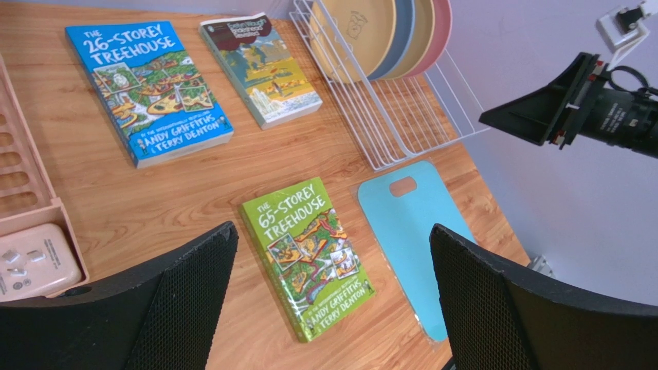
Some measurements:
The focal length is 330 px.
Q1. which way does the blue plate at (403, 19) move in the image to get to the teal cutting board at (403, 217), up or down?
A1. down

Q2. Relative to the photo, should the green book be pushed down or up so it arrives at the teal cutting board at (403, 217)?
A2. up

